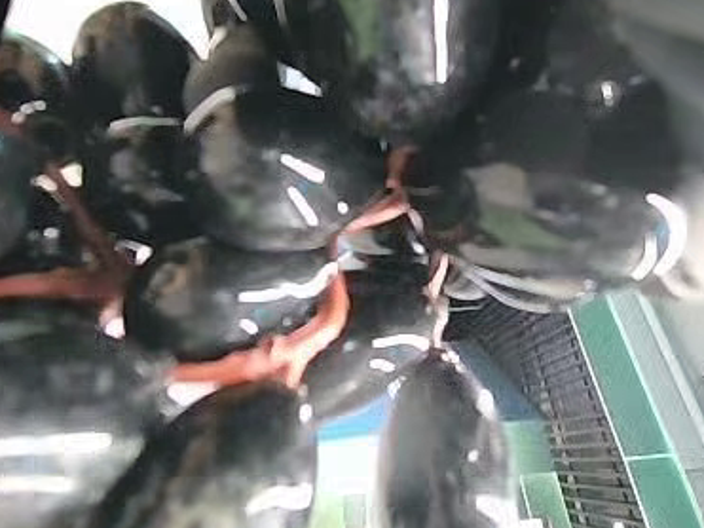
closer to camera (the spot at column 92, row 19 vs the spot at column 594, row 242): The spot at column 594, row 242.
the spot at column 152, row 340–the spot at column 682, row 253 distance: 6.4 centimeters.
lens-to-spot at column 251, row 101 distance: 7.2 centimeters.
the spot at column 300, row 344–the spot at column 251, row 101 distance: 3.3 centimeters.
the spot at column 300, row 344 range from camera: 8.3 centimeters.
